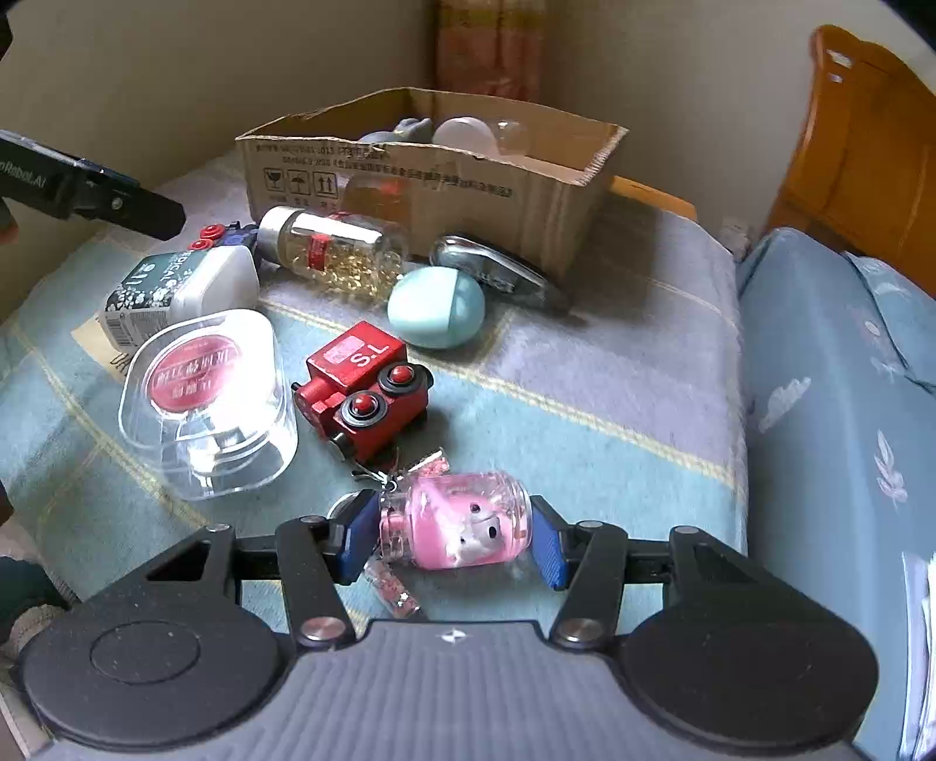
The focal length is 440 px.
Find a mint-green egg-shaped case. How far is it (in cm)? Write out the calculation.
Position in the image: (436, 308)
Edges: (387, 308), (485, 308)
Size in the image = 485 − 387 = 98 px
Actual size ≈ 5.2 cm
Depth = focal length × actual size ÷ size in the image = 440 × 5.2 ÷ 98 = 23.3 cm
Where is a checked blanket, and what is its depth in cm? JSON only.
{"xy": [585, 410], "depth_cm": 20.8}
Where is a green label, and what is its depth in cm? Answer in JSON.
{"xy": [170, 287], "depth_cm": 18.6}
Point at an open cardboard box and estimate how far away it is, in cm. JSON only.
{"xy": [409, 175], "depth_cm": 23.0}
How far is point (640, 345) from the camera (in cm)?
24.2
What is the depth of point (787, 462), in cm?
48.0
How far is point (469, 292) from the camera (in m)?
0.228
